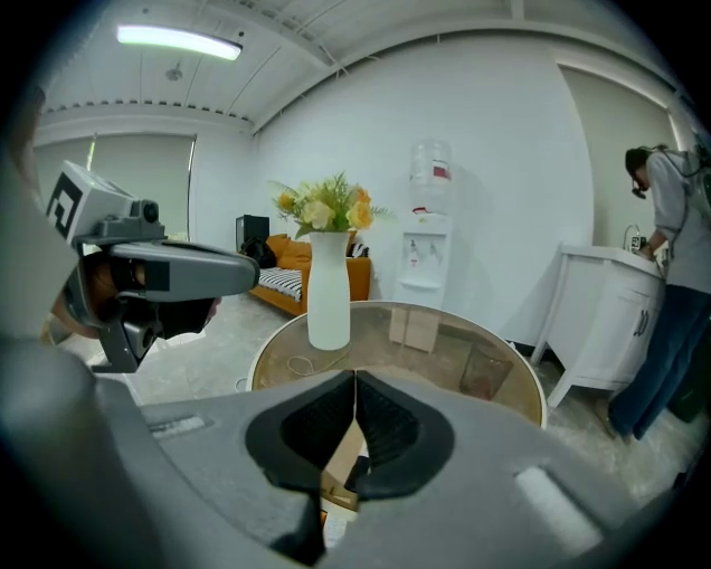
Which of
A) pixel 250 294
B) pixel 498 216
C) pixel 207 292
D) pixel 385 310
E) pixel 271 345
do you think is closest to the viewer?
pixel 207 292

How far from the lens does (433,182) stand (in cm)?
83.8

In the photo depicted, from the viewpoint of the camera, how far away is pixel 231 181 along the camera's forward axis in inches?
89.54

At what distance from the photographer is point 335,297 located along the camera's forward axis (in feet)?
1.04

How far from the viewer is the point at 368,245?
4.881 ft

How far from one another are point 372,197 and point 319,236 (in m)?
1.30

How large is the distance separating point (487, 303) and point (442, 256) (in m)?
0.54

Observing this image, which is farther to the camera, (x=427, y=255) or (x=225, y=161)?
(x=225, y=161)

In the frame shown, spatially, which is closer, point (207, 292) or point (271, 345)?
point (207, 292)

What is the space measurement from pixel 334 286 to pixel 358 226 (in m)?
0.12

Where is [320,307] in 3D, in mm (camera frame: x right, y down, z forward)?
(-69, 46, 323)

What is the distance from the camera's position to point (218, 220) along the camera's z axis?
2286mm

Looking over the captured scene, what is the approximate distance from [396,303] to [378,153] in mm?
1367

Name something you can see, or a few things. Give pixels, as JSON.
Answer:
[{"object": "water dispenser", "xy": [427, 244]}, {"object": "white cabinet", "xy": [606, 313]}]

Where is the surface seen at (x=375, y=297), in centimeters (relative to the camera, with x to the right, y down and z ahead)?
(18.2, 12.5, 154.8)

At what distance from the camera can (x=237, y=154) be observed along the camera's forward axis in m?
2.19

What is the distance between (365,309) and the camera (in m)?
0.59

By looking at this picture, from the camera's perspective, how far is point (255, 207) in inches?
101.51
